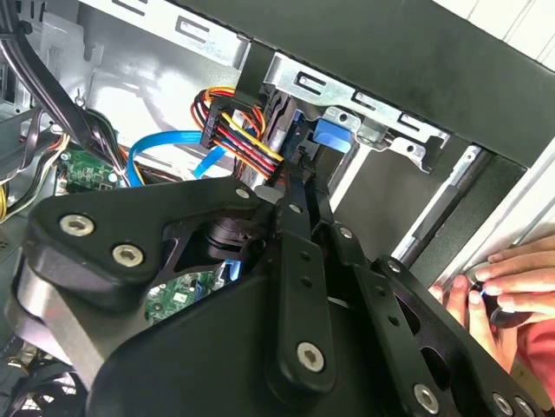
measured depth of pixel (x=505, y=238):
39 cm
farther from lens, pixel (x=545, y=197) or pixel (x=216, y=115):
pixel (x=545, y=197)
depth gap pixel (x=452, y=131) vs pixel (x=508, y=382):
6 cm
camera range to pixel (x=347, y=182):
17 cm
